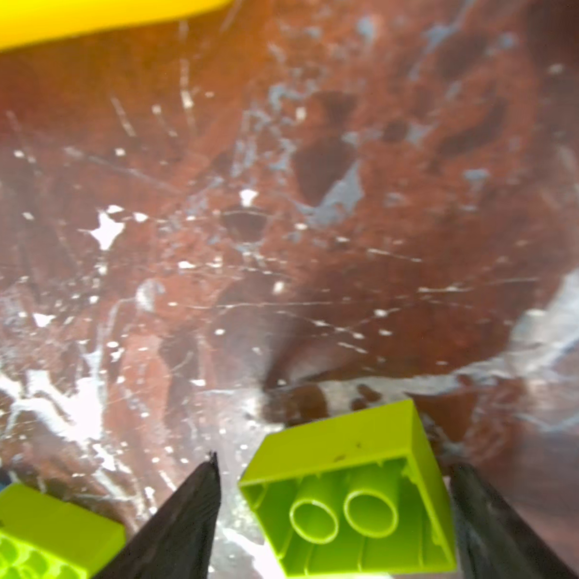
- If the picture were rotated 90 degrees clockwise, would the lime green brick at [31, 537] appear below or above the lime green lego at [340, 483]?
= above
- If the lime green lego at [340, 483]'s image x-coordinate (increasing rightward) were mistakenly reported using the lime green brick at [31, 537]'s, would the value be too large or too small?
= too small
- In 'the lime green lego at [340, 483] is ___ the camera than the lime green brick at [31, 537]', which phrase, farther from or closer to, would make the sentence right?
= closer to
